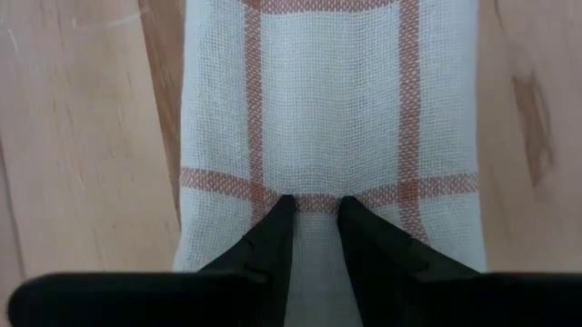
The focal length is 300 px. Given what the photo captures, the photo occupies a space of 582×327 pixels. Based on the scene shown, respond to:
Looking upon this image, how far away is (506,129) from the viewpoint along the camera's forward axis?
100mm

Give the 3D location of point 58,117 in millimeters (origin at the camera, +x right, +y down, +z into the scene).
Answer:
(-88, -18, 109)

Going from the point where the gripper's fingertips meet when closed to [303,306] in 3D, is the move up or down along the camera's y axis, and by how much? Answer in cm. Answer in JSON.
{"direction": "down", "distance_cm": 3.2}

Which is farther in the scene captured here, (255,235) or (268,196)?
(268,196)

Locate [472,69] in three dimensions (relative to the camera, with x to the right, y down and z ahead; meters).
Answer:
(0.060, -0.032, 0.098)

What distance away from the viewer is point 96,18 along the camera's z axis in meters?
0.106

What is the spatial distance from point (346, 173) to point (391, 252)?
4.3cm

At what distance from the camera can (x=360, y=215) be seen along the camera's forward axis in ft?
0.304

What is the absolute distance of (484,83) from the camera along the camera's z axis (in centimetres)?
10.0

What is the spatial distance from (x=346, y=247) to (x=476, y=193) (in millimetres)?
49

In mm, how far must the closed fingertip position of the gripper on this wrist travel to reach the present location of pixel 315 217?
3

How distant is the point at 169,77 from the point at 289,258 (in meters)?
0.076

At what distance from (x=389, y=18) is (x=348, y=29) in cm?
1.4

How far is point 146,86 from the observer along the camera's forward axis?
0.351 feet

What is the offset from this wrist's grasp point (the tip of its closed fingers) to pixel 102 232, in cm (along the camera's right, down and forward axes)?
(-8.4, 0.6, 0.3)

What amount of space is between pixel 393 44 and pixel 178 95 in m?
0.078

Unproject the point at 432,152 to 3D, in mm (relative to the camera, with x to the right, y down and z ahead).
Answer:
(47, -5, 100)

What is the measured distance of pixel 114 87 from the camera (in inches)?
4.22

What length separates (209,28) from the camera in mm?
101

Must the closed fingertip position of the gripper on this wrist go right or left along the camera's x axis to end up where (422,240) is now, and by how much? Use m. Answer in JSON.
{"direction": "right", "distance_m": 0.034}

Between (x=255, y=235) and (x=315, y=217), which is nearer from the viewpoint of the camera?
(x=255, y=235)

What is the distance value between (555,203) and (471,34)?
65mm

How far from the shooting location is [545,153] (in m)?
0.100

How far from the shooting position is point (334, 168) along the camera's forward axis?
106mm
